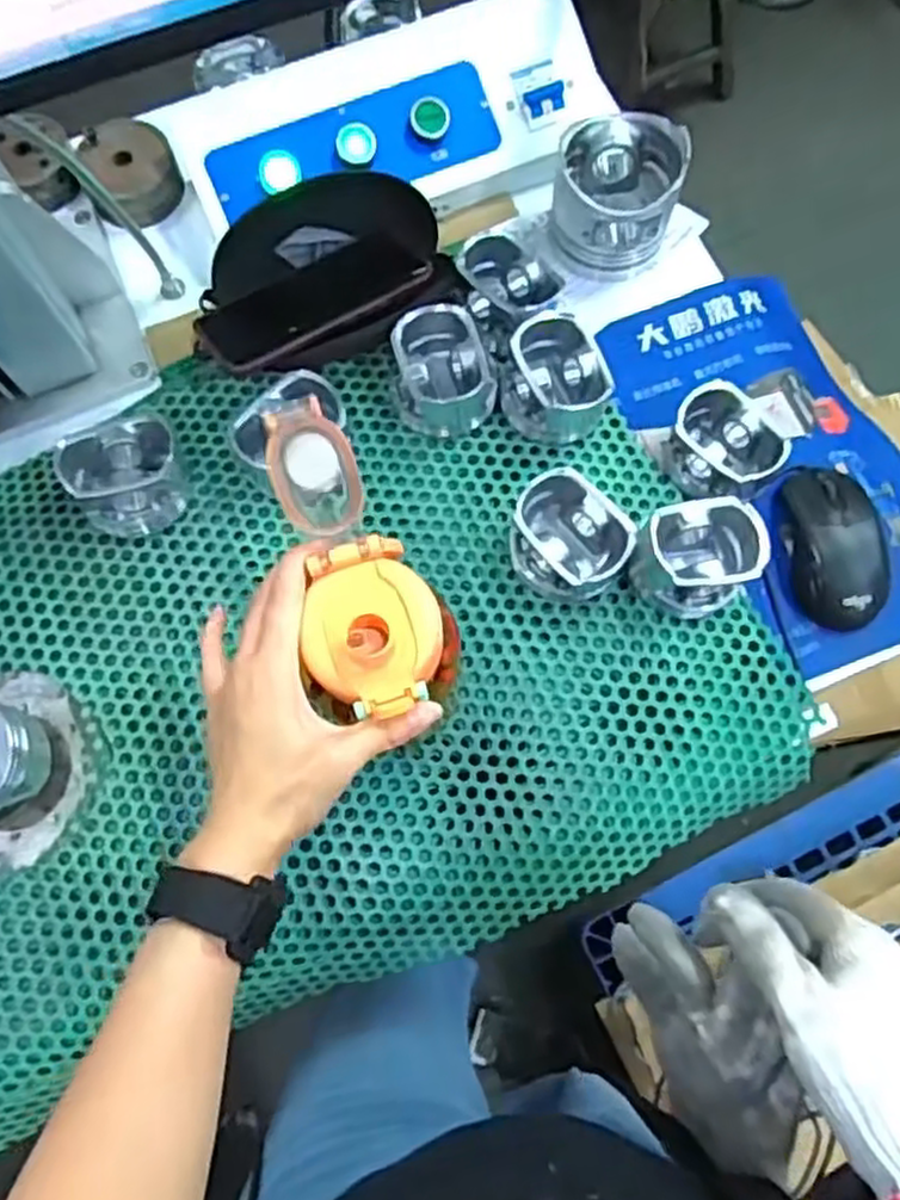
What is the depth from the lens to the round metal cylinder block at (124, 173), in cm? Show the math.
Edges: (89, 128), (168, 217)
Physical size across the view ≈ 9.2 cm
Size in the image = √((168 - 89)² + (217 - 128)²) = 119 px
Focal length ≈ 870 px
Distance from the camera = focal length · physical size / size in the image = 870 · 9.2 / 119 = 67.3 cm
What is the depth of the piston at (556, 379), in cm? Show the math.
Edges: (552, 312), (552, 446)
Physical size across the view ≈ 9.1 cm
Size in the image = 446 - 312 = 134 px
Distance from the camera = focal length · physical size / size in the image = 870 · 9.1 / 134 = 59.1 cm
